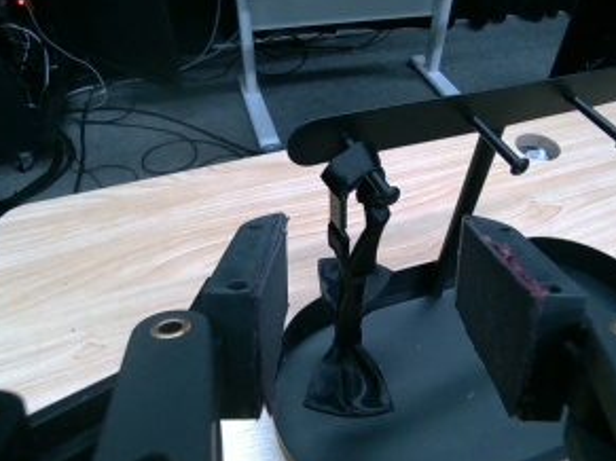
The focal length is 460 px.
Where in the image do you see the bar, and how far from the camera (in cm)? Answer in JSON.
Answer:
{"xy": [519, 104], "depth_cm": 22.6}

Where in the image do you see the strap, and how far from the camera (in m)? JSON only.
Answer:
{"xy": [354, 290], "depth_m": 0.254}

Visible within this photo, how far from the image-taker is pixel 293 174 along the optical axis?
0.47m

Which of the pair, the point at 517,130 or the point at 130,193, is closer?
the point at 130,193

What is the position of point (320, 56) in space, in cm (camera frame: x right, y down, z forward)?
(5.6, -75.1, 196.8)

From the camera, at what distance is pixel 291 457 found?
0.27m

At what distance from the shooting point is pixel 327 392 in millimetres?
252

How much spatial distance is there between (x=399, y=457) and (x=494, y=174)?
0.30m

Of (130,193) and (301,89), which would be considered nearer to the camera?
(130,193)

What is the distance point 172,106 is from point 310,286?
1.49 metres

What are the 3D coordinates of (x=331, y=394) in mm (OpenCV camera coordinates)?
(13, 89, 250)

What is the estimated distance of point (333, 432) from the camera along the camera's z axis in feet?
0.97

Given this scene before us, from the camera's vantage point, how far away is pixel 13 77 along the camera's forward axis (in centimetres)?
131.1

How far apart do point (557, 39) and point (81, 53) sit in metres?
2.06

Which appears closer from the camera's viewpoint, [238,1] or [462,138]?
[462,138]

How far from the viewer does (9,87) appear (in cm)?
129.7

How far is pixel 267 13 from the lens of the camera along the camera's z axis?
156.6 cm

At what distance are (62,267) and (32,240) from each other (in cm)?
4.7

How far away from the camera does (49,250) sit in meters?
0.40
